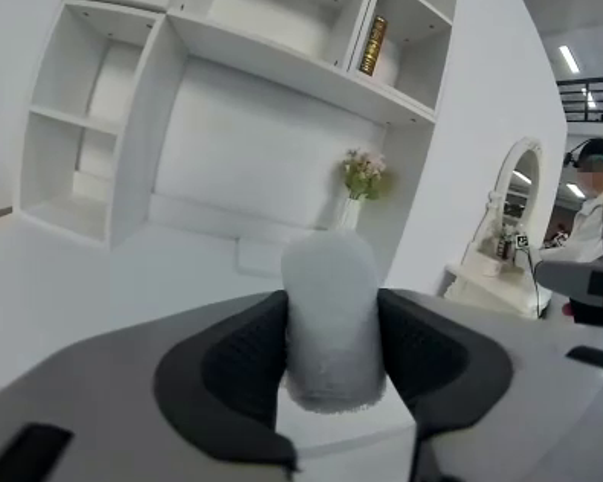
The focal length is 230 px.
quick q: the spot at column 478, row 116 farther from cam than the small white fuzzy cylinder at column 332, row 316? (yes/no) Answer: yes
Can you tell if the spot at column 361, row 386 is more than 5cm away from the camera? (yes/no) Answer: yes
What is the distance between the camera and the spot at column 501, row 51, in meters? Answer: Maybe 0.663m.
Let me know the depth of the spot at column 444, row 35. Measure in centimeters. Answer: Looks like 41.2cm.
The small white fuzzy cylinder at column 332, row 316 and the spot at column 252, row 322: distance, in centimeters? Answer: Around 3.7cm, point to point.
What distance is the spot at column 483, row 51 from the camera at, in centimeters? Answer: Its depth is about 64.6cm.
